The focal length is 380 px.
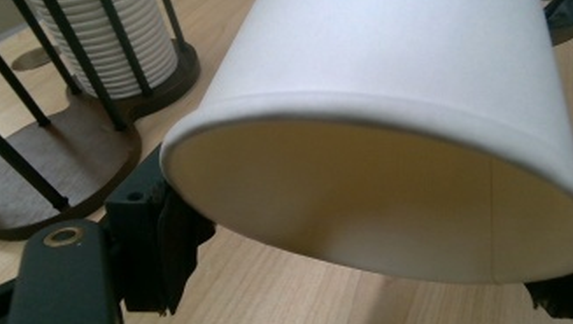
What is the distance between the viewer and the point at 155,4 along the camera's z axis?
275mm

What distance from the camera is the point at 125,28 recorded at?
0.835ft

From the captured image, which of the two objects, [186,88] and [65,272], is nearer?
[65,272]

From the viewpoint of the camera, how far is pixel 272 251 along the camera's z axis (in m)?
0.19

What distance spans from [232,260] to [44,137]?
171 millimetres

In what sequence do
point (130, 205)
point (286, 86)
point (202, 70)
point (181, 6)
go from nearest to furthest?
point (286, 86)
point (130, 205)
point (202, 70)
point (181, 6)

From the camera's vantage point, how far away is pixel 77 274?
0.06 m

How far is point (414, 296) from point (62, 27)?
22.6 centimetres

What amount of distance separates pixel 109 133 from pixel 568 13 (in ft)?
0.83

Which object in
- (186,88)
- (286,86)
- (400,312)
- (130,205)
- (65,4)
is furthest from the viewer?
(186,88)

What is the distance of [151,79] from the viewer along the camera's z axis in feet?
0.94

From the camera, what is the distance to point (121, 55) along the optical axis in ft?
0.86

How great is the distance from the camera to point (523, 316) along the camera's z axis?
0.15 m

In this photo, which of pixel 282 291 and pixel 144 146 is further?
pixel 144 146

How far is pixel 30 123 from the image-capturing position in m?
0.28

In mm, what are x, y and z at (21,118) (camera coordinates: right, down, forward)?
(-212, -35, 311)

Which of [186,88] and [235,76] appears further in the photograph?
[186,88]

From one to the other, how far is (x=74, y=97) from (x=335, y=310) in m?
0.26

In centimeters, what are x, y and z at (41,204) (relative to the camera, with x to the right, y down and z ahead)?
(-13.9, 2.4, 22.2)

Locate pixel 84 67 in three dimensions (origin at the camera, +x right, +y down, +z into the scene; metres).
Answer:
(-0.119, -0.056, 0.227)

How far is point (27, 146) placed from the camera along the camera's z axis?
0.857 feet

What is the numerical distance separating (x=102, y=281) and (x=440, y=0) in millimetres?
69

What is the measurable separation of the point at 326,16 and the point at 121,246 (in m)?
0.06
